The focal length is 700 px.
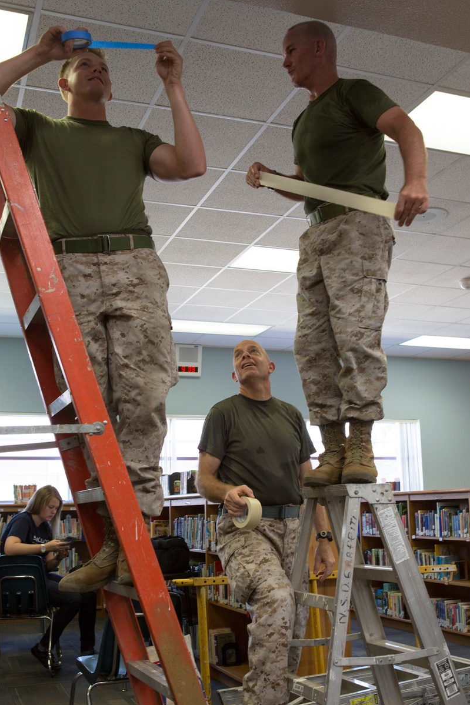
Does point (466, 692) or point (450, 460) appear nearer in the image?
point (466, 692)

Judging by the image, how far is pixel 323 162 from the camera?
2.03 m

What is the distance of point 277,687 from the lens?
2.11 m

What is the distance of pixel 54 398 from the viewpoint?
1.85 metres

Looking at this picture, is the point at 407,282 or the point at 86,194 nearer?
the point at 86,194

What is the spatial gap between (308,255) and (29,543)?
3720 mm

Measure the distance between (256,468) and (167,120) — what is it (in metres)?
2.32

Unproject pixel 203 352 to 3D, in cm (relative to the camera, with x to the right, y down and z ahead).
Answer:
(-43, 0, 960)

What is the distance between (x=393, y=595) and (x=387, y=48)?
4647 millimetres

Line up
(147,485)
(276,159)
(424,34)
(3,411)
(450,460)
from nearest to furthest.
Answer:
(147,485) → (424,34) → (276,159) → (3,411) → (450,460)

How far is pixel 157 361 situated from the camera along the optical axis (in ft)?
5.81

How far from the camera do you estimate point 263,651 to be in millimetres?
2178

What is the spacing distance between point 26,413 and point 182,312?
238 centimetres

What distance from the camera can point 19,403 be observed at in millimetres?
8617

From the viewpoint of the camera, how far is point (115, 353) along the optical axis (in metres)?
1.76

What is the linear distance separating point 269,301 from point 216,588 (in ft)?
12.3

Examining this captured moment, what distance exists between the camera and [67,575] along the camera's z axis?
166 cm

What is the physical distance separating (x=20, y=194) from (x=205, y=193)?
362 cm

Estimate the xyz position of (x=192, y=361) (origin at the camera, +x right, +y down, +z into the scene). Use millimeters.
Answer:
(-579, 122, 9446)

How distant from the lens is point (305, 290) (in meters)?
2.04

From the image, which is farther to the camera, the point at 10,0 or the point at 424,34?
the point at 10,0

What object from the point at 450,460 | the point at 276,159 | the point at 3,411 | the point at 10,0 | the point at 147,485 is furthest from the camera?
the point at 450,460

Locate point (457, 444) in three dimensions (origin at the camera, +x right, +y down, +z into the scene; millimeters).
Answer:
(3288, 1357, 10166)
